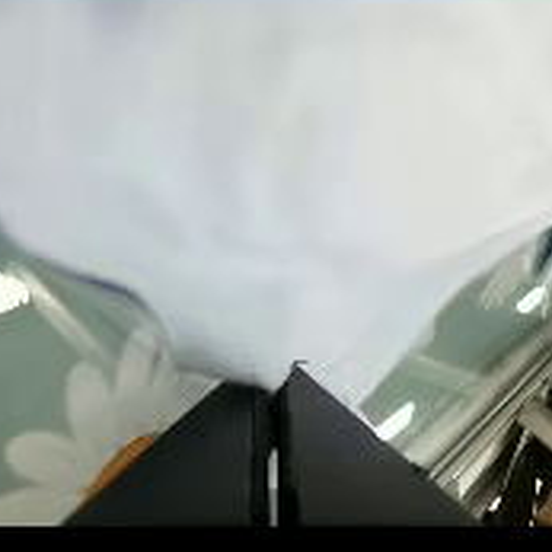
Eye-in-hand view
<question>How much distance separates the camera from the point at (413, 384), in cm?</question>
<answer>Depth: 43 centimetres.</answer>
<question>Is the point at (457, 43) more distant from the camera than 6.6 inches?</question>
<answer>yep</answer>
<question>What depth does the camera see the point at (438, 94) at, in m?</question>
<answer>The point at (438, 94) sits about 0.30 metres away.</answer>
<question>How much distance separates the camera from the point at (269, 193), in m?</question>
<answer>Maybe 0.24 metres.</answer>
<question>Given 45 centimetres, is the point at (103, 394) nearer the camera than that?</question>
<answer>yep</answer>
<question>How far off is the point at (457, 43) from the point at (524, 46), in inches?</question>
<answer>Roughly 3 inches in a straight line.</answer>
